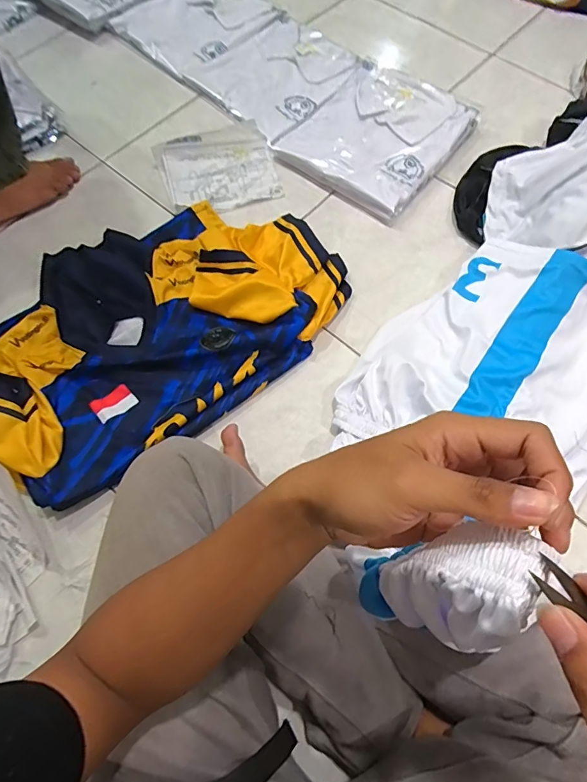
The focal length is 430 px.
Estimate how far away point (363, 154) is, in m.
0.84
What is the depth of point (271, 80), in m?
0.91
